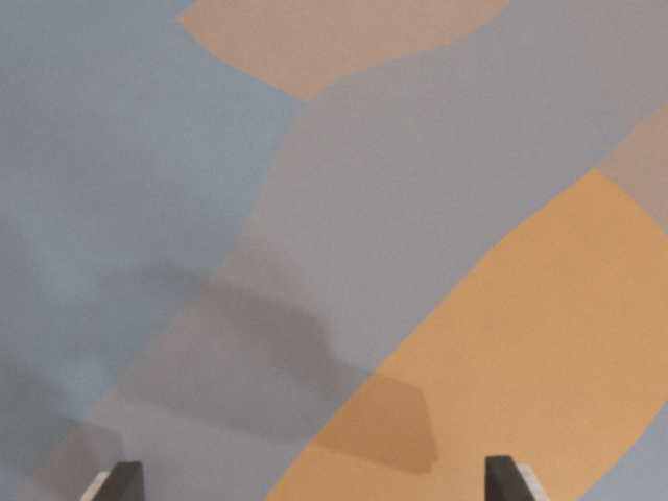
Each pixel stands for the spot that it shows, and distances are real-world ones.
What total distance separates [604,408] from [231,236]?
0.106m

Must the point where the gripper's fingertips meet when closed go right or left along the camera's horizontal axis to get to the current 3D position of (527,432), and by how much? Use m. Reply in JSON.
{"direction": "right", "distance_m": 0.053}

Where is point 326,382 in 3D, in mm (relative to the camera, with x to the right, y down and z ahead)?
(-2, 32, 159)

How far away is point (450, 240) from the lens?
17.1 cm

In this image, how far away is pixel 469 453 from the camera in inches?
6.42

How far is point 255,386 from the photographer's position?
15.6cm

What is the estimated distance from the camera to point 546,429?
0.168 meters

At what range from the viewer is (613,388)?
173 mm

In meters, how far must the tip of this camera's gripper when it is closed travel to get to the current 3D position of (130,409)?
0.046

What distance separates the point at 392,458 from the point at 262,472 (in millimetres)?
32

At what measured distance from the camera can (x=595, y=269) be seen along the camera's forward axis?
0.580ft

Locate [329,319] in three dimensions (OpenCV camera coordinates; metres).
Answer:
(-0.001, 0.017, 0.162)

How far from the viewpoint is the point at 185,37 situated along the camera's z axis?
166mm

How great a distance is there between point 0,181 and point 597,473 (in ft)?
0.534

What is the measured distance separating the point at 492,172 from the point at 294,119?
54 millimetres

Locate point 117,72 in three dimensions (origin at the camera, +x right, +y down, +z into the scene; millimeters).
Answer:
(-53, -44, 162)

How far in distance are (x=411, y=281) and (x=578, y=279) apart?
0.152 feet

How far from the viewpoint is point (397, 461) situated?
160 millimetres

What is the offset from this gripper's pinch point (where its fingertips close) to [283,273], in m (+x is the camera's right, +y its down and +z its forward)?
(-0.008, -0.048, 0.019)

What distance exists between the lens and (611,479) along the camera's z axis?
6.64 inches

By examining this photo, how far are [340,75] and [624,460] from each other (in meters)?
0.124
